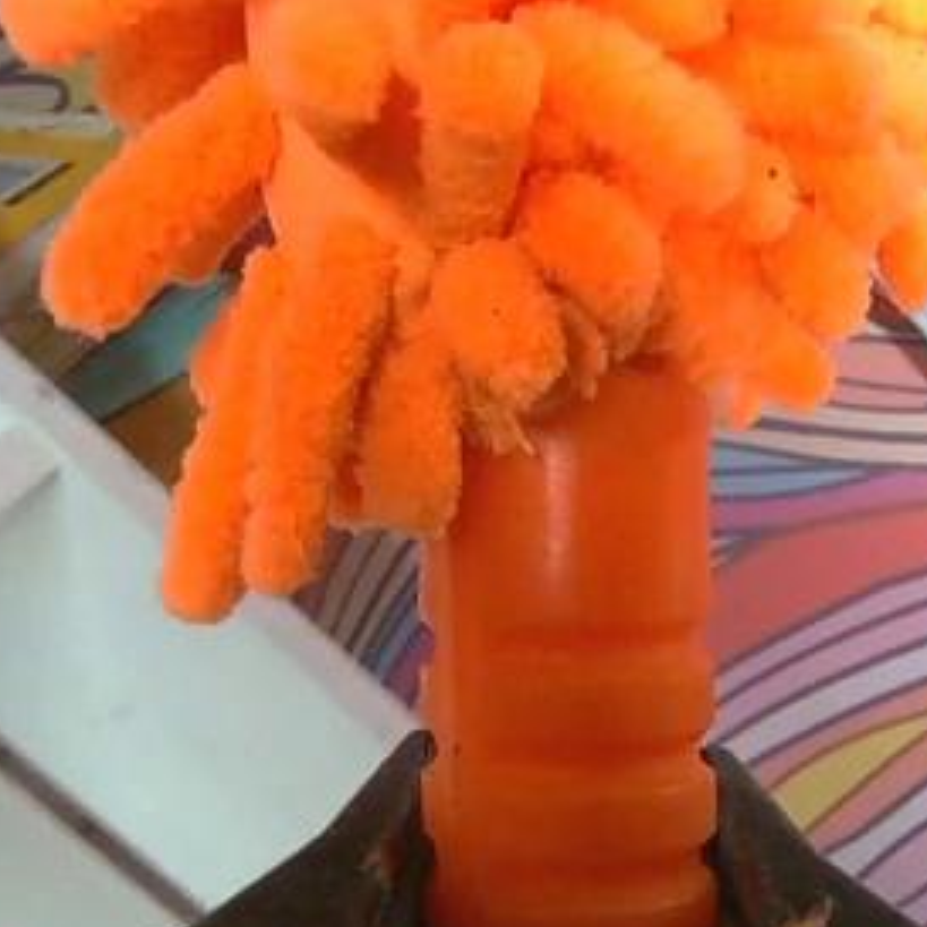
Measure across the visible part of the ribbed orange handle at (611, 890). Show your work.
Real span ~ 2.2 cm
Opposite edges: (433, 892), (715, 889)
Span in the image = sqrt((715 - 433)**2 + (892 - 889)**2) = 282 px
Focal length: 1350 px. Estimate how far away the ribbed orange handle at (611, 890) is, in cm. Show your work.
Depth = focal length * real span / span in the image = 1350 * 2.2 / 282 = 10.5 cm
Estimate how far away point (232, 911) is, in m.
0.09
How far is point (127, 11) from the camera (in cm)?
9.6
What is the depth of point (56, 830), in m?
0.34
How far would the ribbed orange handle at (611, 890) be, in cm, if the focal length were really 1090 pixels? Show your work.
Depth = focal length * real span / span in the image = 1090 * 2.2 / 282 = 8.5 cm
